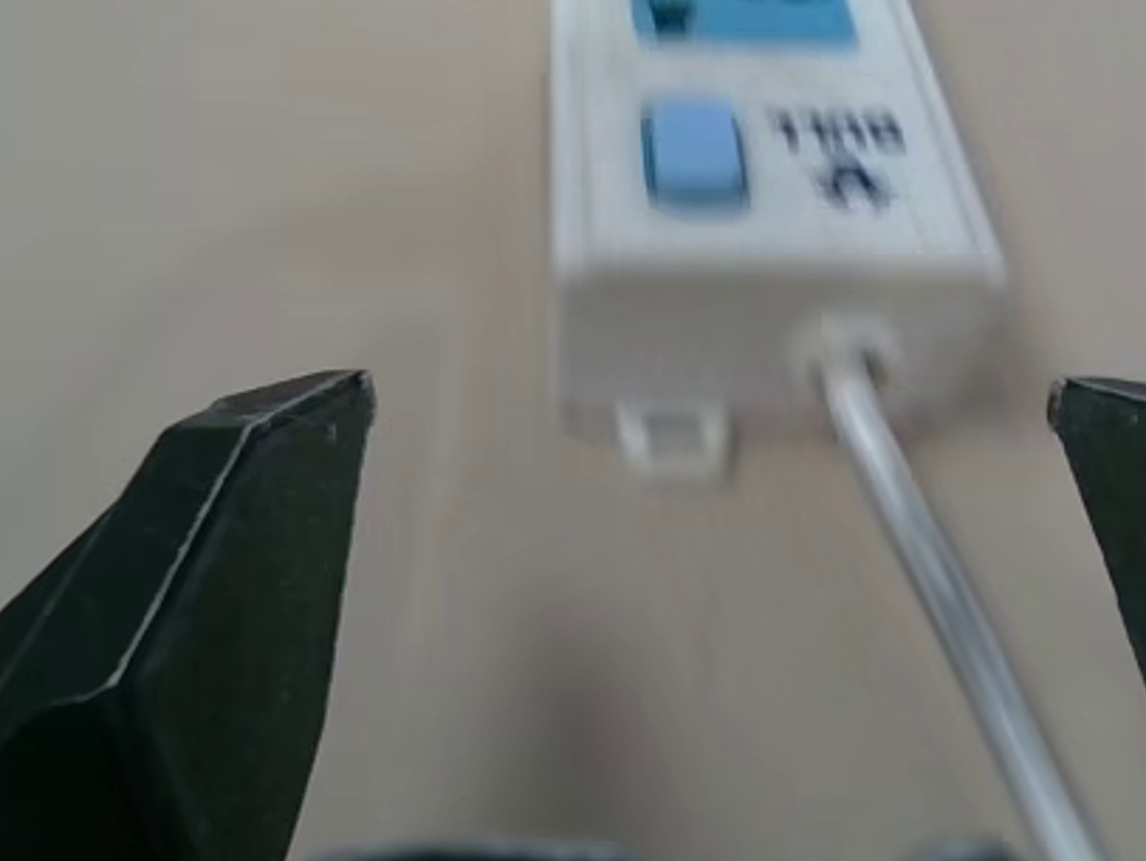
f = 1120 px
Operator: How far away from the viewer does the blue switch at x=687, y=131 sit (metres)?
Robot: The camera is 0.151 metres from the blue switch at x=687, y=131.
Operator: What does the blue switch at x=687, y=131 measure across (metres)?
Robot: It measures about 0.013 metres.
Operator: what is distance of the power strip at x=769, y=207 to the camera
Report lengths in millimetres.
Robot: The depth is 147 millimetres.
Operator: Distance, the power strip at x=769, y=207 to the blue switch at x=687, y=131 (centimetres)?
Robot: That's roughly 1.6 centimetres.
